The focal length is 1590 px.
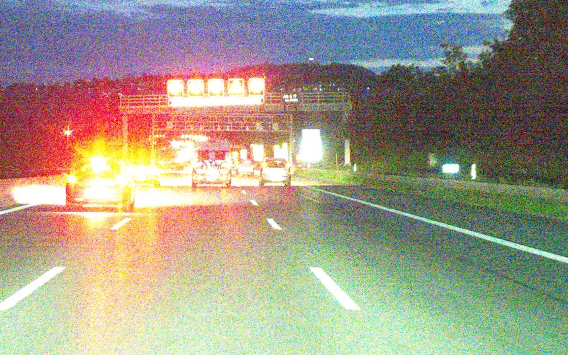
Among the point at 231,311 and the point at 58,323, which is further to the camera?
the point at 231,311

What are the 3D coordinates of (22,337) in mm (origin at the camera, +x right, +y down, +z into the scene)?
(-2177, 1317, 13194)

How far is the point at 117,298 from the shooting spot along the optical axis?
1688 centimetres

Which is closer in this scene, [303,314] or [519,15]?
[303,314]

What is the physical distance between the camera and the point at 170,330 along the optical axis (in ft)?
45.7

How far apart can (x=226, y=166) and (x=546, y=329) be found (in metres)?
65.3

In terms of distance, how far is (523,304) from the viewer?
54.9 feet

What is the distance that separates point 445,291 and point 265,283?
2.33 meters

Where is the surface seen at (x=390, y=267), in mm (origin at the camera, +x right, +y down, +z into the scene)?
(1469, 1238, 22145)

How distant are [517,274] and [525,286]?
1.68 m

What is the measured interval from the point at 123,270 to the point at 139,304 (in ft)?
15.6

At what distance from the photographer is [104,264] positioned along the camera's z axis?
72.7 ft

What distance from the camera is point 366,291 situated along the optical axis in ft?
59.4

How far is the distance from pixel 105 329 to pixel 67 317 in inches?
41.6

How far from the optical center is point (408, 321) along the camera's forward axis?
14.9 meters

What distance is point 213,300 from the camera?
16.8 meters

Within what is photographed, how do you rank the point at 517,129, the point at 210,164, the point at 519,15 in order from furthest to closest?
the point at 210,164 → the point at 517,129 → the point at 519,15

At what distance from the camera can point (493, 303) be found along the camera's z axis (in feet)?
55.1

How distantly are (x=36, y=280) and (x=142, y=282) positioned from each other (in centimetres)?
126

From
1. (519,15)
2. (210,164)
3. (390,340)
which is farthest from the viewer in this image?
(210,164)

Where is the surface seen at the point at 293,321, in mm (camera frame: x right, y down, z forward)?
(85, 1315, 14668)

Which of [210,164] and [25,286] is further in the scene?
[210,164]

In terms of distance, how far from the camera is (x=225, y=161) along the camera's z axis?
79.3 metres
